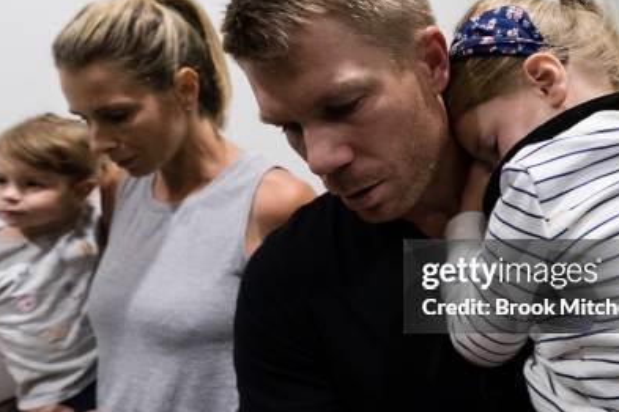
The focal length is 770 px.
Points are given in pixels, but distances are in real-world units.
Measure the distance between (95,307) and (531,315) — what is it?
756 millimetres

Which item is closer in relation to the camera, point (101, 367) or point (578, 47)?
point (578, 47)

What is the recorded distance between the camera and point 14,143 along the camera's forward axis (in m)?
1.30

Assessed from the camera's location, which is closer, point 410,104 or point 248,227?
point 410,104

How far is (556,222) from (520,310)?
0.10m

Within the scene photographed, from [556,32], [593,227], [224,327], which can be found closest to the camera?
[593,227]

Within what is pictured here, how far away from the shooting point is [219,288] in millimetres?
1160

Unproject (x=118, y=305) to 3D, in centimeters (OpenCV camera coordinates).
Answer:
(-30, 16, 123)

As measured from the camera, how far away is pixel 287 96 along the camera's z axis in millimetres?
811

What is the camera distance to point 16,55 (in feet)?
4.40

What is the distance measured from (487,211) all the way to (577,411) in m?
0.22

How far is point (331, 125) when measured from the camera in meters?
0.82

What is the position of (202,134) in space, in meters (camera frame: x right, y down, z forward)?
(-0.18, -0.12, 1.28)

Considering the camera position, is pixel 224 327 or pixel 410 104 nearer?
pixel 410 104

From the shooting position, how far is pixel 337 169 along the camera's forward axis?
82cm

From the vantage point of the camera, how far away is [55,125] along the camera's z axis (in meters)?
1.33

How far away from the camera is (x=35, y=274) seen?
1.32 meters

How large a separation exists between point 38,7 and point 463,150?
0.85 m

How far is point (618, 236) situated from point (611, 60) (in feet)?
0.94

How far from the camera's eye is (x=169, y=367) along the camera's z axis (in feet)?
3.91

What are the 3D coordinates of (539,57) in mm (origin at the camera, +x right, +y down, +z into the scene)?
(249, -161, 826)

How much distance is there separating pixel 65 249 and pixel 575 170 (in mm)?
943

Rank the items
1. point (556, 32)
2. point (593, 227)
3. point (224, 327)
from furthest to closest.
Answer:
1. point (224, 327)
2. point (556, 32)
3. point (593, 227)
